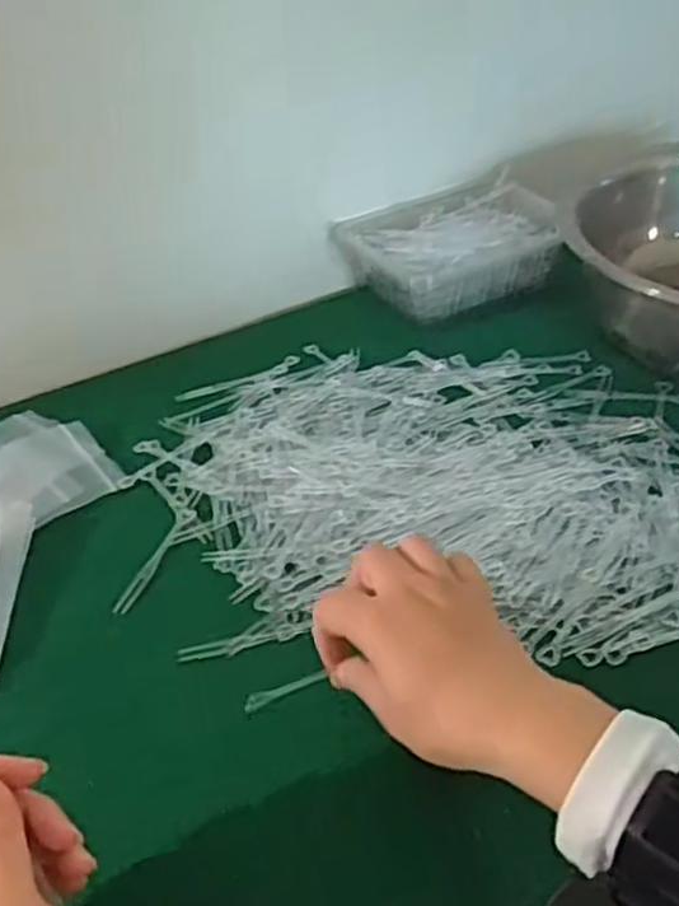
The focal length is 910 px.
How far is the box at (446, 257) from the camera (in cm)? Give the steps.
Edge pixels: (350, 271), (556, 210)
Physical span ≈ 18.1 cm
Apparent span = √((556 − 350)² + (271 − 210)²) = 215 px
Distance = focal length × physical span / apparent span = 910 × 18.1 / 215 = 76.6 cm
